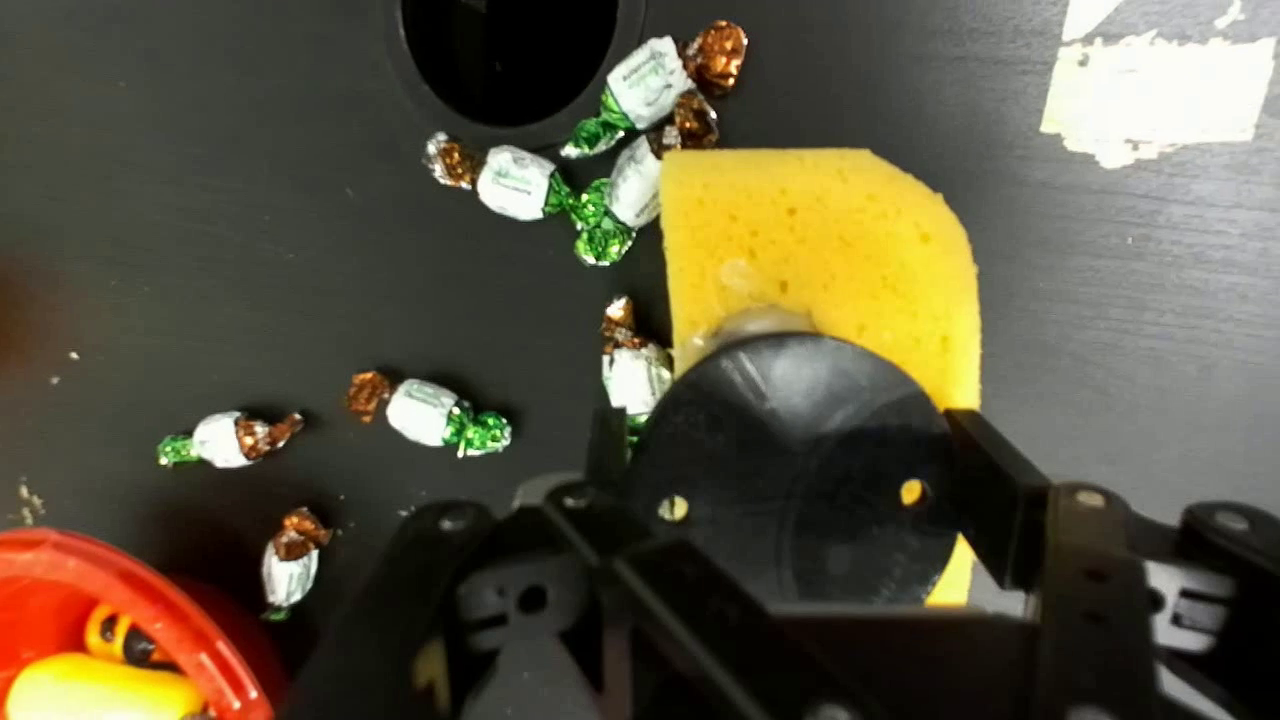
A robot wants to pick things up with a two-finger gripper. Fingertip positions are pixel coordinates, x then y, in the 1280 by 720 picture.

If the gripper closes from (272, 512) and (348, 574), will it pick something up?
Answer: Yes

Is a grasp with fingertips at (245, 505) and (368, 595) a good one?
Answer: Yes

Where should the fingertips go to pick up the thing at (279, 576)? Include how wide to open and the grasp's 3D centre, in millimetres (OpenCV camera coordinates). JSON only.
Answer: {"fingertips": [[262, 528], [348, 568]], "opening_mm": 39, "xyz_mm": [-132, 72, 284]}

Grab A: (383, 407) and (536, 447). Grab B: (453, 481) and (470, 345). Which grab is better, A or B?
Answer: B

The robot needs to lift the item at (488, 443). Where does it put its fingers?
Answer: [[452, 468], [468, 357]]

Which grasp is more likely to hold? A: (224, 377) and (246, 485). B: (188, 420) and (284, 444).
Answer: A

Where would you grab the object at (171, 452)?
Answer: [[223, 380], [244, 482]]

